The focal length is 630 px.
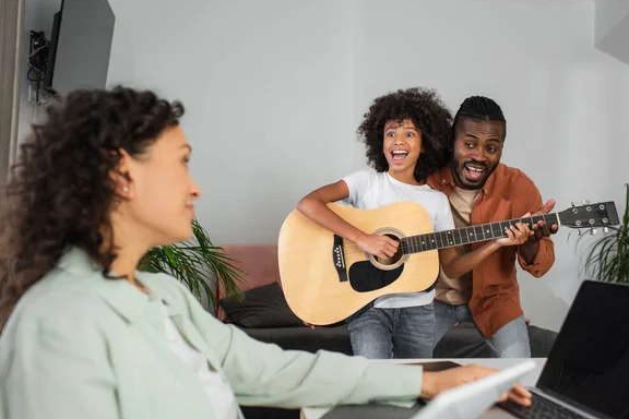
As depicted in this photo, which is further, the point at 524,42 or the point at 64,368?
the point at 524,42

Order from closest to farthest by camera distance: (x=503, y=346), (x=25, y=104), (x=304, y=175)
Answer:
(x=503, y=346), (x=25, y=104), (x=304, y=175)

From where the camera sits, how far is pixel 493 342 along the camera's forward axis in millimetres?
2313

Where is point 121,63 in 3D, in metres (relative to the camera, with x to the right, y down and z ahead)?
(-1.30, -0.98, 4.22)

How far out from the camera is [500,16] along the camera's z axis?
4576 millimetres

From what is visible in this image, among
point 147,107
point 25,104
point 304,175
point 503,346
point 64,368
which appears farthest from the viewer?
point 304,175

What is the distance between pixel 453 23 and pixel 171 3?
2.00 m

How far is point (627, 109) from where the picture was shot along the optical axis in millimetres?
4693

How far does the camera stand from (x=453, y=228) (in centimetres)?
237

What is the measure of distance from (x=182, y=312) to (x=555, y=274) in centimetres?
407

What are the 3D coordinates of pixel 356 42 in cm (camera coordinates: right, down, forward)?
(30, -118, 442)

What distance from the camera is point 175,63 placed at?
4.30m

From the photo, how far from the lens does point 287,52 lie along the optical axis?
174 inches

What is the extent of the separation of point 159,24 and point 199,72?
0.42 metres

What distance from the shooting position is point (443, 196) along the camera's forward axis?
243 centimetres

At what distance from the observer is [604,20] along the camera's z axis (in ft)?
15.0

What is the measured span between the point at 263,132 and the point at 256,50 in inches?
22.6

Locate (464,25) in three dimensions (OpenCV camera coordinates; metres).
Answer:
(1.08, -1.33, 4.53)

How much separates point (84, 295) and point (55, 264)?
10cm

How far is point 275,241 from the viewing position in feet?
14.4

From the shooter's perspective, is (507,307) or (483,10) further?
(483,10)

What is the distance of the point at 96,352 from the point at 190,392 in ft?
0.57

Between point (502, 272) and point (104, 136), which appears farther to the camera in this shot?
point (502, 272)
